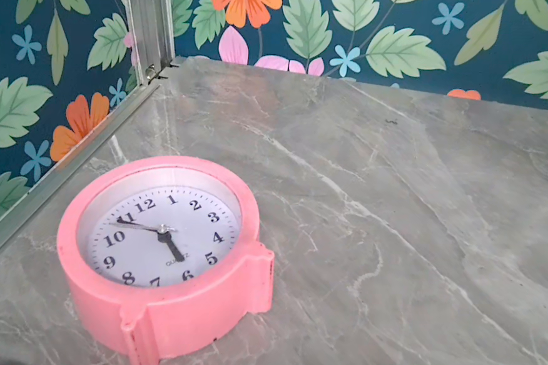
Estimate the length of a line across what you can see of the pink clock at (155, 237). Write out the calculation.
Actual size: about 10.8 cm
Endpoints: (118, 168), (212, 342)
Size in the image = sqrt((212 - 118)^2 + (342 - 168)^2) = 198 px
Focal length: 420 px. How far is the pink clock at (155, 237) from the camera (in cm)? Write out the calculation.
Depth = focal length * actual size / size in the image = 420 * 10.8 / 198 = 22.9 cm
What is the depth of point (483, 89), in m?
0.42
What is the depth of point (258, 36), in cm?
46.4
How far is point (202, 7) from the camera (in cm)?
46.8
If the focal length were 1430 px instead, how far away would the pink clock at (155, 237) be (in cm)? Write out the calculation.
Depth = focal length * actual size / size in the image = 1430 * 10.8 / 198 = 78.0 cm
